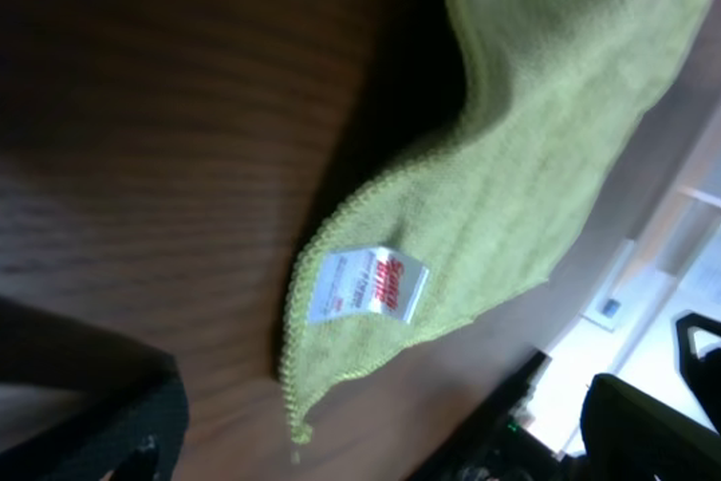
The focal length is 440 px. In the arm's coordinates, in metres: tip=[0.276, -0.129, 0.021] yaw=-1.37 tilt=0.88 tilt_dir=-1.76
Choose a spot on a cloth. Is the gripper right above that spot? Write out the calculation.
Cloth: pixel (479, 204)
Where the gripper would land: (286, 319)
Gap right in the picture ≈ 0.091 m
Gap up in the picture ≈ -0.015 m, after correcting for the viewing angle (in raw pixels, the point is above the landing spot)
Picture right, in the arm's axes = (cos(yaw), sin(yaw)) = (cos(-1.37), sin(-1.37)) = (0.199, -0.980)
Picture up, in the arm's axes = (-sin(yaw), cos(yaw)) = (0.980, 0.199)
Move = gap right × picture right + gap up × picture up = 0.091 × (0.199, -0.980) + (-0.015) × (0.980, 0.199) = (0.003, -0.092) m
Target = tip + move = (0.276, -0.129) + (0.003, -0.092) = (0.279, -0.221) m
Length of the move = √(0.003² + (-0.092)²) = 0.092 m
Lined up (within 0.02 m)? 0.092 ≥ 0.02, so no
